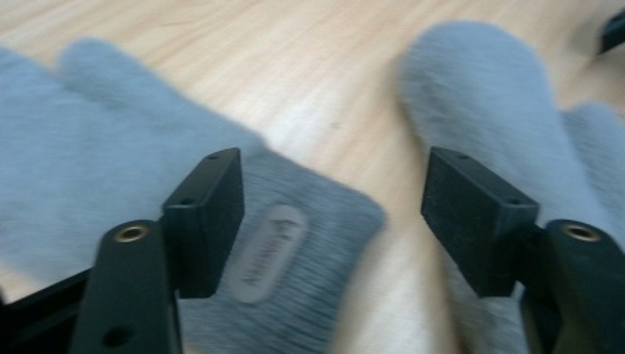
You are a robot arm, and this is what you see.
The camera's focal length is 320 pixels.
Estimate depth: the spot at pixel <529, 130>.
That's 137 mm.

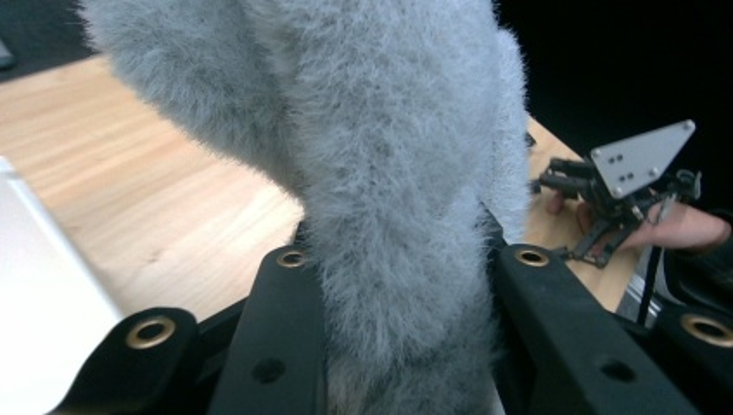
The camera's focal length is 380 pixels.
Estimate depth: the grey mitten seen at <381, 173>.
That's 73 mm.

